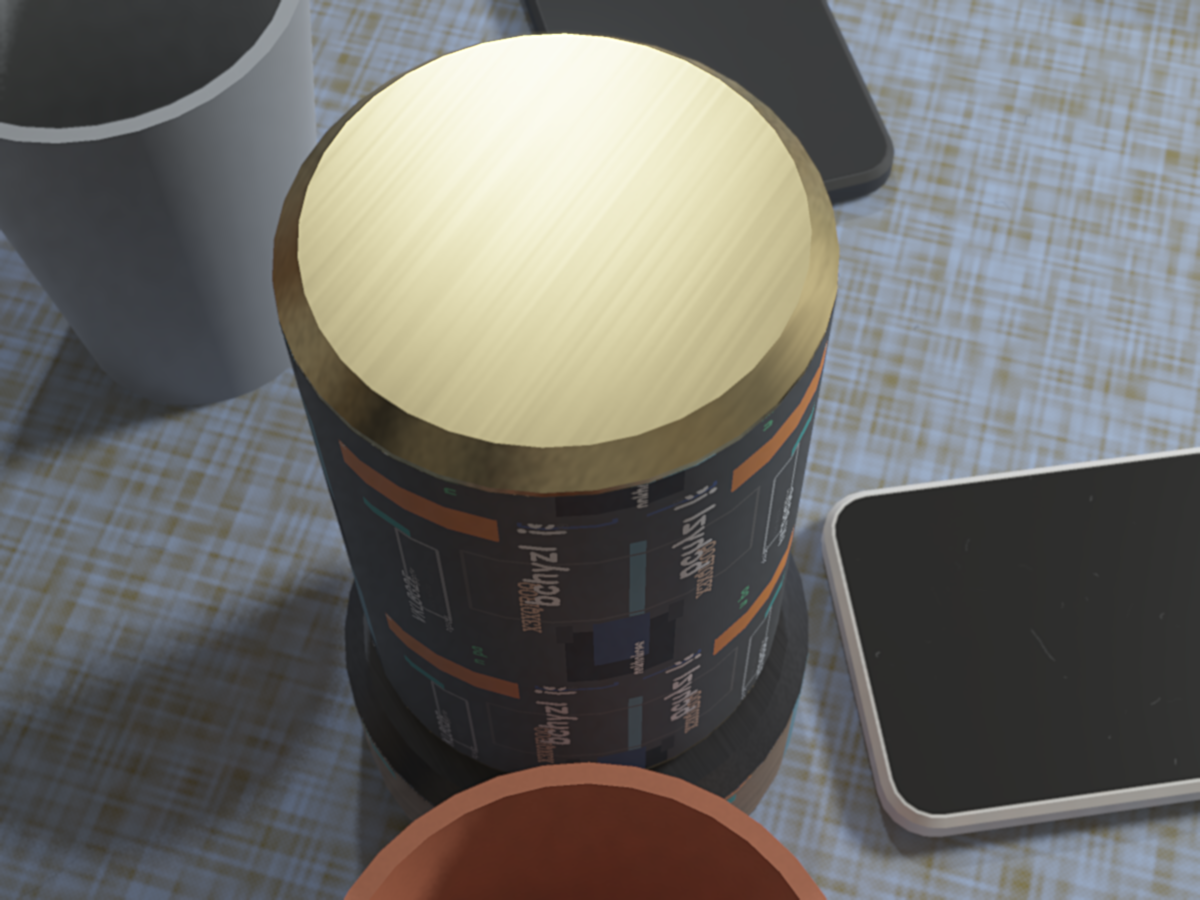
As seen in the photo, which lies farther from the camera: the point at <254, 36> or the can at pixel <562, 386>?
The point at <254, 36>.

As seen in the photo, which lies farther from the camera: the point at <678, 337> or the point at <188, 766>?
The point at <188, 766>.

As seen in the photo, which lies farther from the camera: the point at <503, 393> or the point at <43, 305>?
The point at <43, 305>.

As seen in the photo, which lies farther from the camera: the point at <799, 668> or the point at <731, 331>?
The point at <799, 668>.

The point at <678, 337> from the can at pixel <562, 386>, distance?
About 1.6 centimeters.

